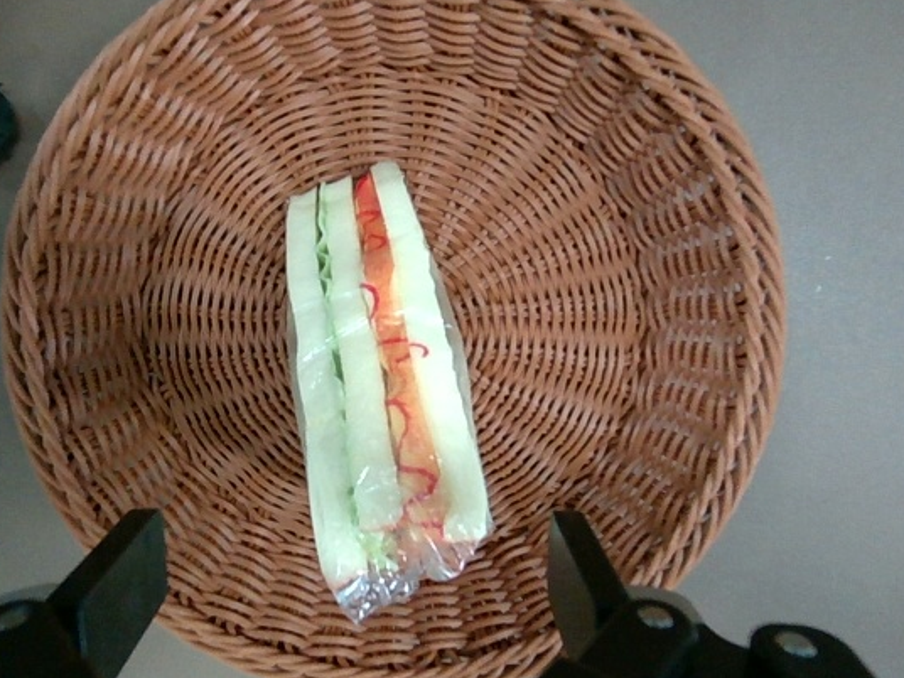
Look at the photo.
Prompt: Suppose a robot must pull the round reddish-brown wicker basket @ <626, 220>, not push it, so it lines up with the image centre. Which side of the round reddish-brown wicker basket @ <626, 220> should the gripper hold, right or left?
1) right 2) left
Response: 2

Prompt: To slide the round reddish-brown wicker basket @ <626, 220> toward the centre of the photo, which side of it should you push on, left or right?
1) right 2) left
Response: 1

